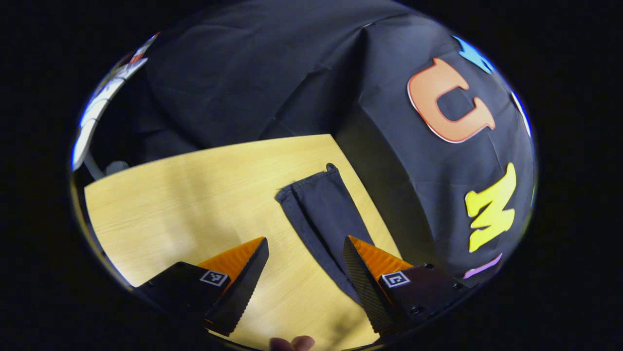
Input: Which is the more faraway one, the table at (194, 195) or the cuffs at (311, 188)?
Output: The cuffs
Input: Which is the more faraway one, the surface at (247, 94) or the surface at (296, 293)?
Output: The surface at (247, 94)
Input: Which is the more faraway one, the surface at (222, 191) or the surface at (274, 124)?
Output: The surface at (274, 124)
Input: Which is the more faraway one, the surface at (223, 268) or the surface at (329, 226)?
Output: The surface at (329, 226)
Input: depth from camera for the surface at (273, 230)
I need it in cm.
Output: Around 25.6 centimeters
